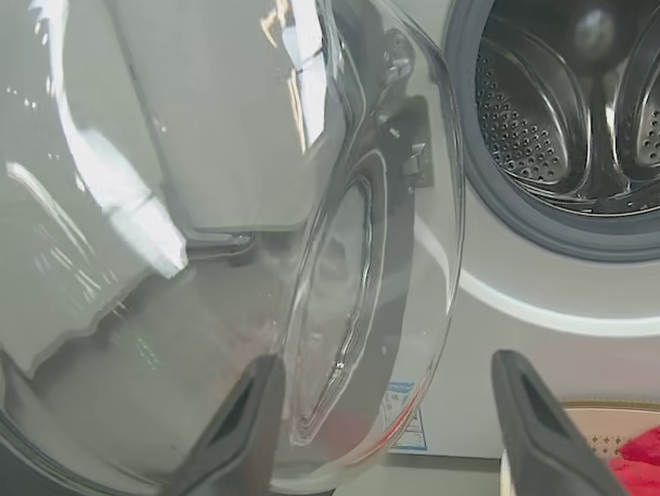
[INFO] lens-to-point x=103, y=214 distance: 18.8 centimeters.
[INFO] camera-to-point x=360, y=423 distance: 25.4 centimeters.
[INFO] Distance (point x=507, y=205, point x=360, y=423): 30.3 centimeters.
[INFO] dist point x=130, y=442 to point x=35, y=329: 5.8 centimeters.
